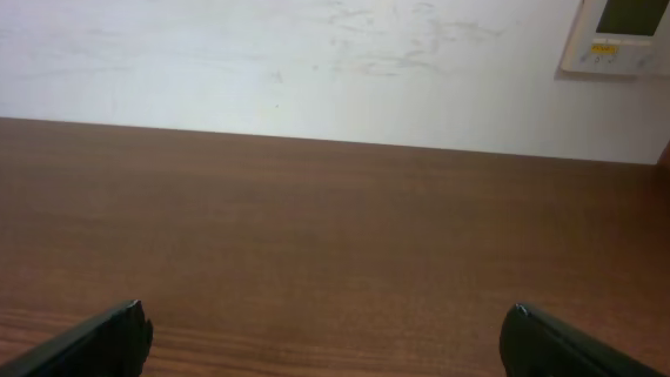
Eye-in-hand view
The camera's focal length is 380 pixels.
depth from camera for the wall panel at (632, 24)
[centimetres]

Its depth is about 52.6 centimetres.

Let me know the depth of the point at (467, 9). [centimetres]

Estimated at 52.7 centimetres.

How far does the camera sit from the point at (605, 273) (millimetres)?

About 392 millimetres.

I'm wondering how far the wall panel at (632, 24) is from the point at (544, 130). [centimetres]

Roughly 17.7 centimetres.

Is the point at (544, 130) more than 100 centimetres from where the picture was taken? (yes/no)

no

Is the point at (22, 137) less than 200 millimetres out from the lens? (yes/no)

no

